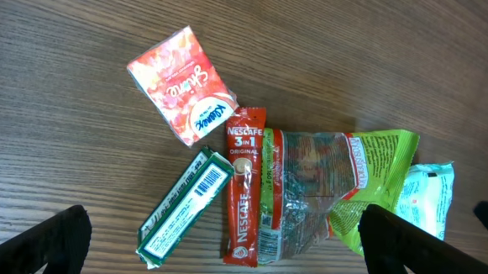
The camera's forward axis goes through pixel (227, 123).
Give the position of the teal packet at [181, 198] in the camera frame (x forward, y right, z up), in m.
0.206, -0.034, -0.057
